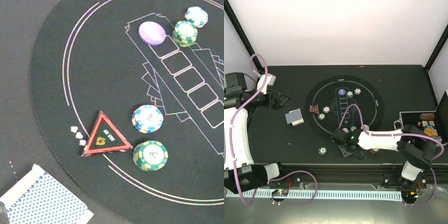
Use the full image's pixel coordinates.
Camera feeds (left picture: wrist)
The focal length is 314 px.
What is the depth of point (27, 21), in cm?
47.1
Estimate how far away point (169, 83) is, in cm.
49.5
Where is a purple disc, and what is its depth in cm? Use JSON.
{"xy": [151, 33], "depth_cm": 52.2}
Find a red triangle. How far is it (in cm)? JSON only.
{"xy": [104, 134], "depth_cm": 41.8}
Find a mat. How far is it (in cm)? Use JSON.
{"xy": [53, 65], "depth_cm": 45.1}
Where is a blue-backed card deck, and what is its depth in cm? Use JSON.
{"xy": [41, 218], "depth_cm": 33.4}
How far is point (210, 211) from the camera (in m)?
0.425
